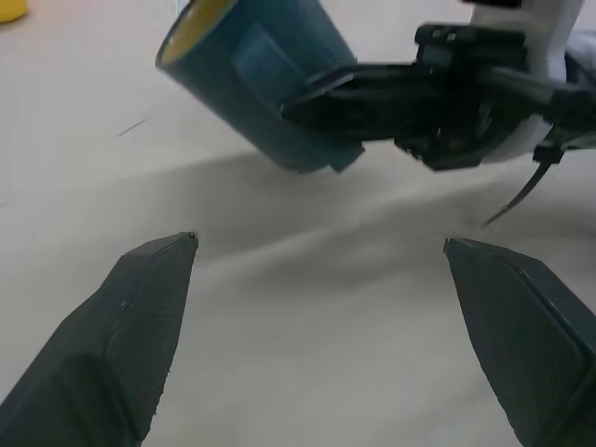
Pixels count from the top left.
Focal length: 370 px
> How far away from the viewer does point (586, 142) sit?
170 mm.
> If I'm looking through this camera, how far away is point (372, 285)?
192 mm.
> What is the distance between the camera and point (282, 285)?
191 mm.
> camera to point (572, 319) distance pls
62 mm.
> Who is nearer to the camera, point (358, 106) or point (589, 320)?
Point (589, 320).
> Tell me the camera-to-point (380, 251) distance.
206 mm.
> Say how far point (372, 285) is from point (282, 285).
47 mm.
